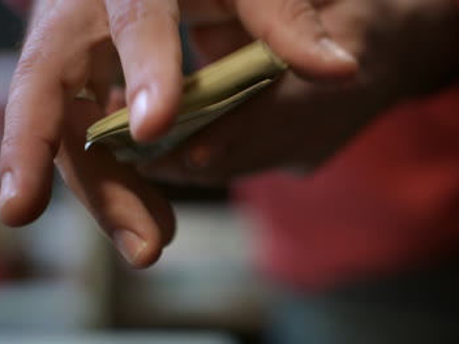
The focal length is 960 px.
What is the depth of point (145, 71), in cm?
31.7
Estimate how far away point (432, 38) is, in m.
0.447
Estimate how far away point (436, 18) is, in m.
0.442
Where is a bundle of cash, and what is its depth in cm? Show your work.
Location: (194, 103)
Edges: (85, 147), (278, 59)
Size in the image = √((278 − 85)² + (147 − 59)²) = 212 px
Physical size ≈ 7.5 cm
Depth = focal length × physical size / size in the image = 960 × 7.5 / 212 = 34.0 cm
